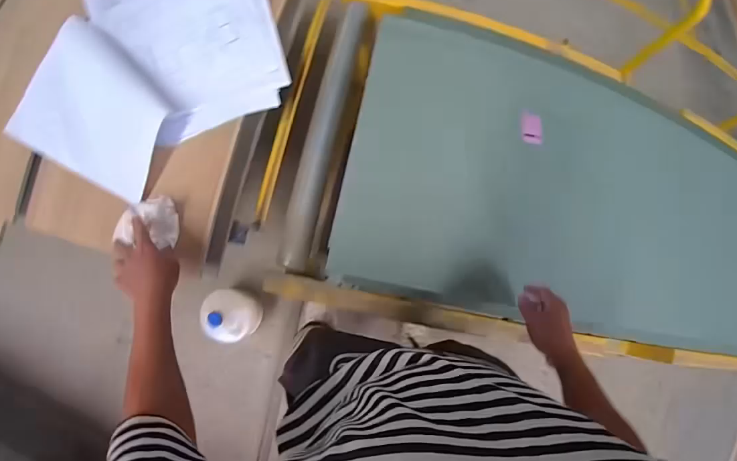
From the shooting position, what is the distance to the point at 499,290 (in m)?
0.701

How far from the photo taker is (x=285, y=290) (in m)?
0.720

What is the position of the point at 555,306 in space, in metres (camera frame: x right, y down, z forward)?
(0.272, 0.109, 0.546)

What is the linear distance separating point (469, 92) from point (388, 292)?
0.394 m

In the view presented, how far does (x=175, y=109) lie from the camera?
2.137 feet

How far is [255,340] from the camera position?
128.0cm

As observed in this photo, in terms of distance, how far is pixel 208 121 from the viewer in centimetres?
66.8

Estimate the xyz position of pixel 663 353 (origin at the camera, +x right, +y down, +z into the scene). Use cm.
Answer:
(74.5, 30.3, 80.3)

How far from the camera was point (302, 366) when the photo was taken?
604 millimetres

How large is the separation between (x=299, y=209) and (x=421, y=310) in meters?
0.288

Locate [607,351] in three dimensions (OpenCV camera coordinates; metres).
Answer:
(0.536, 0.266, 0.777)

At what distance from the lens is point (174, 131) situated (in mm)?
650

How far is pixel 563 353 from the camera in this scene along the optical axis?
0.490 m

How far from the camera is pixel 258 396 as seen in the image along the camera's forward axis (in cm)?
130.5

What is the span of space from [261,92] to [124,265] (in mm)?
376
